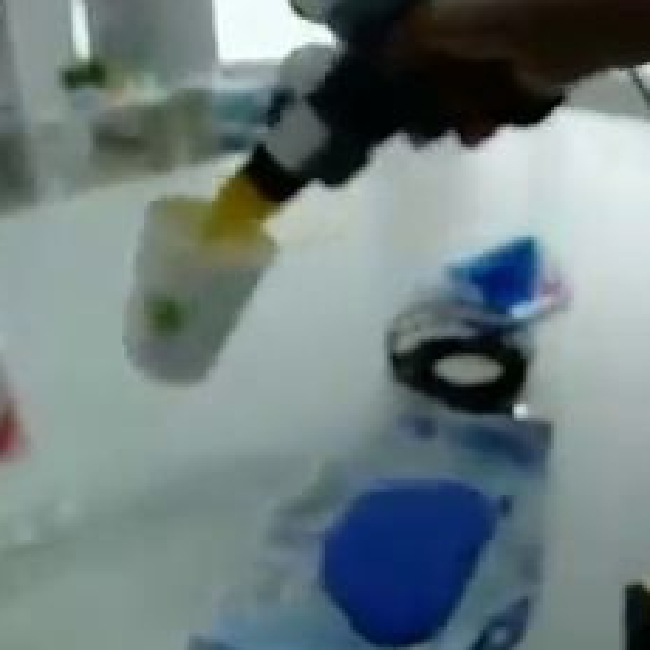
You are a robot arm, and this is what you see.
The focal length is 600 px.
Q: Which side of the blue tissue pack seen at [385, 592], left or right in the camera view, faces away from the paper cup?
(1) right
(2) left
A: (1) right
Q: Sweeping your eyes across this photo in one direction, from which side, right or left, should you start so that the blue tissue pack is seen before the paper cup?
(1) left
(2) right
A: (2) right
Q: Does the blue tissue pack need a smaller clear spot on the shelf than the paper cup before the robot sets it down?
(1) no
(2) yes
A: (1) no
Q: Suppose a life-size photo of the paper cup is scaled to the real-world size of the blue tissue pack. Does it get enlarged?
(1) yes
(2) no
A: (1) yes
